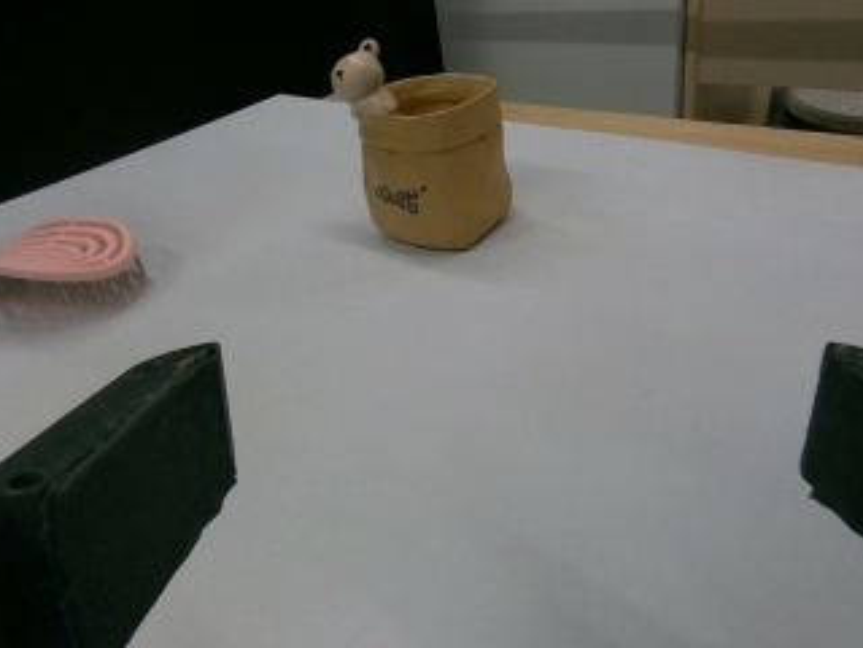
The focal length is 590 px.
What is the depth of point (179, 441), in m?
0.076
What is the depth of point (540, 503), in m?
0.187
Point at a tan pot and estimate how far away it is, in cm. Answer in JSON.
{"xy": [438, 182], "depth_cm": 29.9}
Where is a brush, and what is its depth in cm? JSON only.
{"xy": [68, 263], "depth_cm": 33.0}
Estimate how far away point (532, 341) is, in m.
0.253
